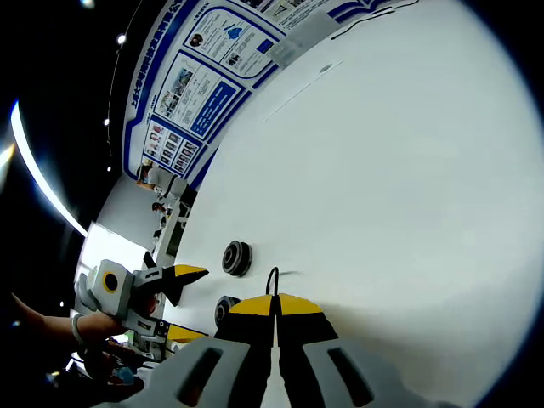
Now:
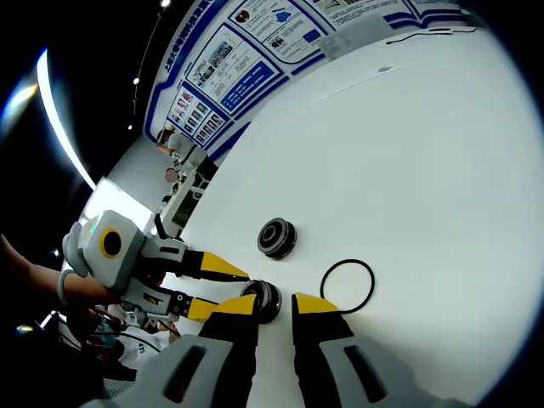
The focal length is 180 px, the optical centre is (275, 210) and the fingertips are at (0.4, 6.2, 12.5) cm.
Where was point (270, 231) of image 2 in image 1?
[229, 254]
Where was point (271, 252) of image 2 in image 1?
[232, 272]
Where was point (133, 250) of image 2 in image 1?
[127, 285]
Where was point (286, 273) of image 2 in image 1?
[248, 287]
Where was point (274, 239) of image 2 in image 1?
[231, 260]
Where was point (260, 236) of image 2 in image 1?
[223, 259]
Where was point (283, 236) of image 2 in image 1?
[238, 257]
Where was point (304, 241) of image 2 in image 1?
[260, 257]
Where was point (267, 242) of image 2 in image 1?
[227, 264]
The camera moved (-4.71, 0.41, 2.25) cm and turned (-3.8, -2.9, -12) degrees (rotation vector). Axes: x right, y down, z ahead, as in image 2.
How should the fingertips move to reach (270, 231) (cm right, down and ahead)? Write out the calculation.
In image 1: (229, 254)
Lens distortion: small
Without the rotation = (229, 254) rotated by (3.8, 2.9, 12) degrees = (232, 232)
Shift in x = 232 - 270 = -38 px
Pixels from centre = 232 - 275 = -43 px
Depth = (focal length * move right - pixels from centre * move ahead) / shift = (180 * (-4.71) - (-43) * 2.25) / (-38) = (-847.8 - (-96.75)) / (-38) = -751.05 / (-38) = 19.8 cm
Right of the camera = (x - centre x) * depth / focal length = (270 - 275) * 19.8 / 180 = -0.6 cm
Down from the camera = (y - centre y) * depth / focal length = (231 - 210) * 19.8 / 180 = 2.3 cm
Offset = (right, down, depth) - fingertips = (-0.6, 2.3, 19.8) - (0.4, 6.2, 12.5) = (-1.0, -3.9, 7.3) cm
Would closing now pinch that exact spot? no
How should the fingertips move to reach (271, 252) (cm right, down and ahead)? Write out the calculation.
In image 1: (232, 272)
Lens distortion: too large to triangulate
Estimated depth ≈ 17.6 cm
Right of the camera = (x - centre x) * depth / focal length = (271 - 275) * 17.6 / 180 = -0.4 cm
Down from the camera = (y - centre y) * depth / focal length = (252 - 210) * 17.6 / 180 = 4.1 cm
Offset = (right, down, depth) - fingertips = (-0.4, 4.1, 17.6) - (0.4, 6.2, 12.5) = (-0.8, -2.1, 5.1) cm
Would closing now pinch that exact spot? no
